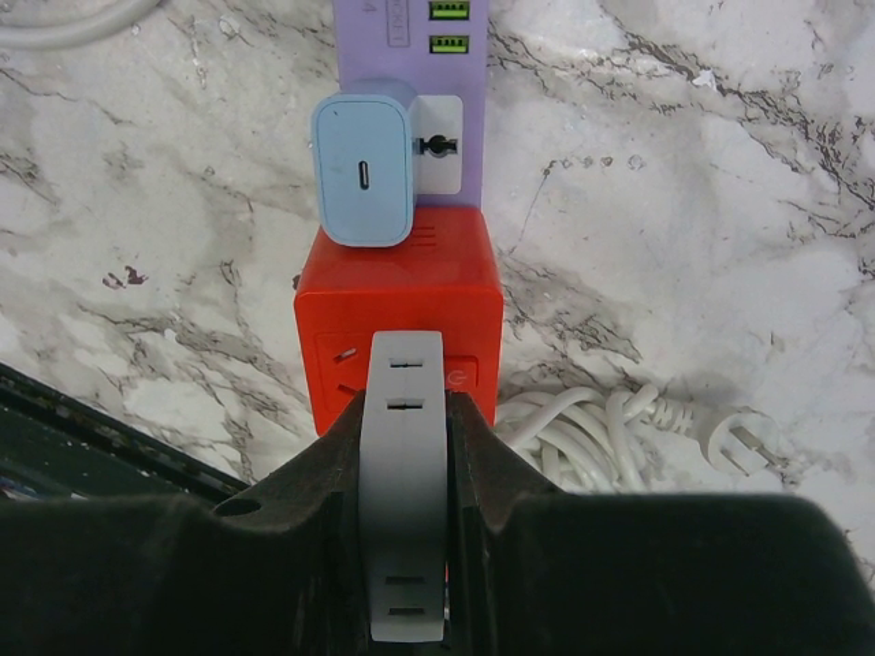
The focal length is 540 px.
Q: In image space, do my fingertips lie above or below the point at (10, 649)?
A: Above
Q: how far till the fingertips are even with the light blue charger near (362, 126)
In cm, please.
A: Approximately 5 cm
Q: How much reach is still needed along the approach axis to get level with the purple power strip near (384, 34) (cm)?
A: Approximately 10 cm
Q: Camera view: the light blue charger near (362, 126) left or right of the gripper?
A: Left
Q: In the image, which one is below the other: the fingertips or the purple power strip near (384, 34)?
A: The fingertips
